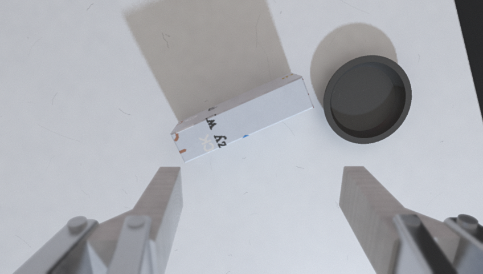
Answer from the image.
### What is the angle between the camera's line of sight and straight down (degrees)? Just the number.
15

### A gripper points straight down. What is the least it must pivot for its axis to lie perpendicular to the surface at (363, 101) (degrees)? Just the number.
0

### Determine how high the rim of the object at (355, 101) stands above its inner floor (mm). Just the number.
8

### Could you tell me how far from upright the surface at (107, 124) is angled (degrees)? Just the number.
90

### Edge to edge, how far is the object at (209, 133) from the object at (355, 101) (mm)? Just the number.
13

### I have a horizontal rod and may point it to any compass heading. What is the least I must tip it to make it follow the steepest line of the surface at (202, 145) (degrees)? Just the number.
0

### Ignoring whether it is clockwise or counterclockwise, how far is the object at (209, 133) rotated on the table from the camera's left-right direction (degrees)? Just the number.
23

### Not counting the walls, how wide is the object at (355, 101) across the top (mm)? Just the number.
48

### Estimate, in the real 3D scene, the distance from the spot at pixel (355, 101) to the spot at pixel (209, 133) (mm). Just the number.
100

